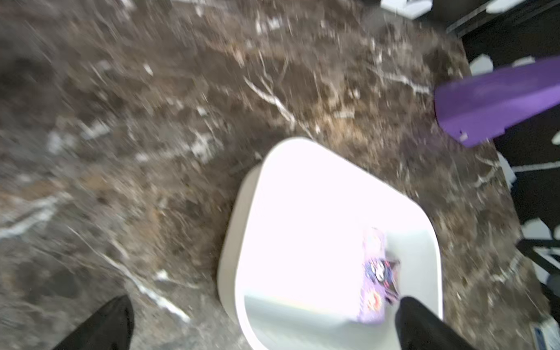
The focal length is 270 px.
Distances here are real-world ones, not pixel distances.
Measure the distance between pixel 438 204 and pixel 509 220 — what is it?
0.262 metres

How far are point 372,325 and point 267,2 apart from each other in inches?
15.34

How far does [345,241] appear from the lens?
1.114 ft

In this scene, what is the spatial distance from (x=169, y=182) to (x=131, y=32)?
138mm

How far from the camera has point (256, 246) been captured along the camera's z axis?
0.275 meters

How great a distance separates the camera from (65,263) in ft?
0.615

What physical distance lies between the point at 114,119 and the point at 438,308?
0.361 m

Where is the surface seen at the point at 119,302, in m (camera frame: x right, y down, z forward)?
(-0.053, 0.039, 0.089)

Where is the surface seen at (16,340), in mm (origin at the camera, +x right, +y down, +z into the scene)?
(-167, 98, 168)

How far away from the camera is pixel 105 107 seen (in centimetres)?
21.7

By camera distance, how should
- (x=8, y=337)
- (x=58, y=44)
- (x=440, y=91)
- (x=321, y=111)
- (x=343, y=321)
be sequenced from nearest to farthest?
(x=8, y=337) → (x=58, y=44) → (x=343, y=321) → (x=321, y=111) → (x=440, y=91)

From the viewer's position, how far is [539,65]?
45.1cm

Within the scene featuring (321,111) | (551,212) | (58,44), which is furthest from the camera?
(551,212)

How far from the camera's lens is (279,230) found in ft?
0.965

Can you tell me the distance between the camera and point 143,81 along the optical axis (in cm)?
23.9

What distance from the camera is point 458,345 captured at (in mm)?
78

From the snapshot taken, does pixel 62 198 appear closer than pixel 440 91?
Yes

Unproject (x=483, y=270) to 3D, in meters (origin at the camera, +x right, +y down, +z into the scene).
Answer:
(0.347, 0.151, 0.517)

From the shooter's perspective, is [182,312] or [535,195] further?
[535,195]

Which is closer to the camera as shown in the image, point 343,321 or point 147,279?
point 147,279

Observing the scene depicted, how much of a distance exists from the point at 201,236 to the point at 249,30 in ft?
0.757

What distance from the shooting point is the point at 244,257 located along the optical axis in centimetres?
19.6

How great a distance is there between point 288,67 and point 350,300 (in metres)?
0.270
